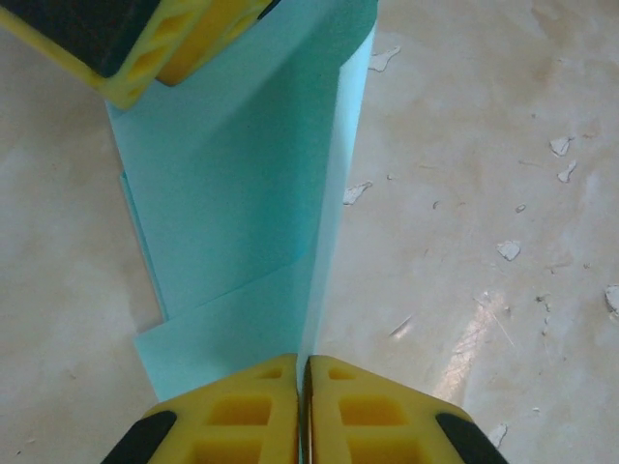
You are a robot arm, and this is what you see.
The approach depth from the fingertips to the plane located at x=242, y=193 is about four centimetres.
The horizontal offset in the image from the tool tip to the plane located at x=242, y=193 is two centimetres left.
